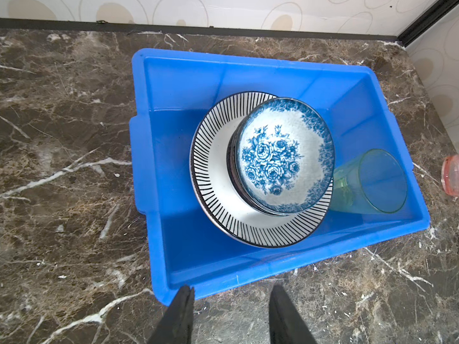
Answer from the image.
1. Can the hand, opened 10 cm, get around the blue plastic bin at [181, 81]? True or false?
False.
2. How far is the blue floral bowl at [281, 153] from the blue plastic bin at [181, 81]?
Roughly 15.5 cm in a straight line.
